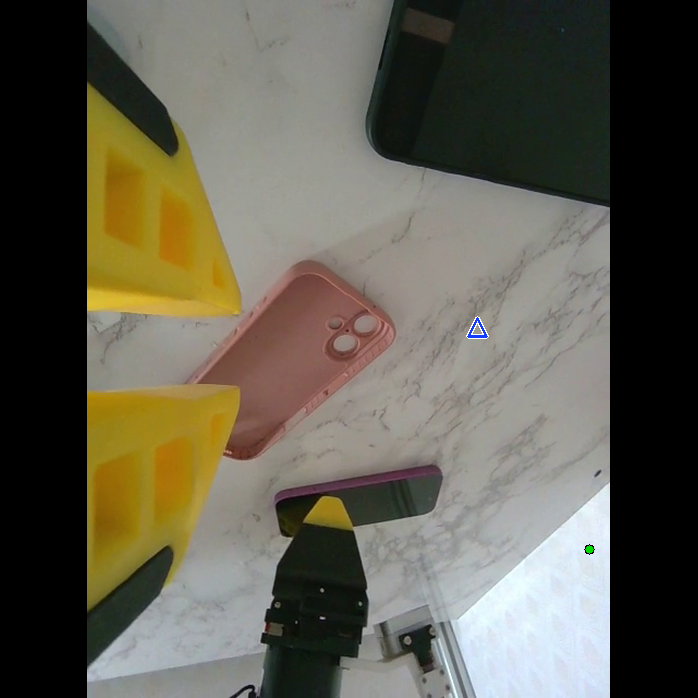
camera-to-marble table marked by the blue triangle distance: 27.2 cm
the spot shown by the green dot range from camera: 50.2 cm
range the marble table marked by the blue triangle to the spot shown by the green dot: 39.8 cm
